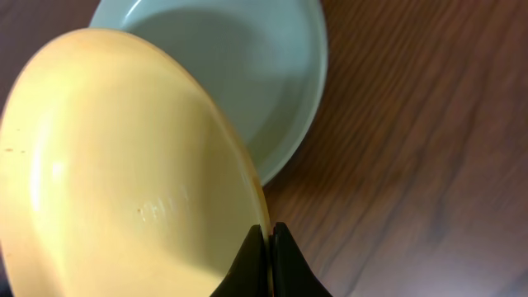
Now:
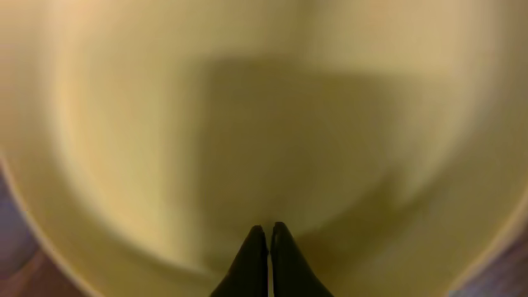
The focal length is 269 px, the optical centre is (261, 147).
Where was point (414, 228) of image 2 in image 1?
[300, 139]
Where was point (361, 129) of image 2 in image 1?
[265, 95]
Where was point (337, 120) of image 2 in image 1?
[252, 93]
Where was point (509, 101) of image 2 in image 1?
[324, 63]
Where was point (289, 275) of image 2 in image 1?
on the gripper
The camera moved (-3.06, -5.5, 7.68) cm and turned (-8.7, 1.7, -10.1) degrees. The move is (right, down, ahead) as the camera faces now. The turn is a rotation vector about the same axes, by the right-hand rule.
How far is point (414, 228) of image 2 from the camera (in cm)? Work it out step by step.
Same point in image 1: (300, 139)
Lens distortion: small
With the camera's turn undone = (300, 139) rotated by (8.7, -1.7, 10.1) degrees = (297, 104)
Shift in y = 104 - 228 = -124 px
Pixels from centre = 104 - 147 = -43 px
Depth = (focal length * move down - pixels from centre * move ahead) / shift = (269 * (-5.5) - (-43) * 7.68) / (-124) = (-1479.5 - (-330.24)) / (-124) = -1149.26 / (-124) = 9.3 cm
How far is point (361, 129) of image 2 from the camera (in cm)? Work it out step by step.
Same point in image 1: (265, 95)
Lens distortion: small
With the camera's turn undone = (265, 95) rotated by (8.7, -1.7, 10.1) degrees = (270, 52)
Shift in x = 270 - 361 = -91 px
Pixels from centre = 270 - 261 = 9 px
Depth = (focal length * move right - pixels from centre * move ahead) / shift = (269 * (-3.06) - 9 * 7.68) / (-91) = (-823.14 - 69.12) / (-91) = -892.26 / (-91) = 9.8 cm
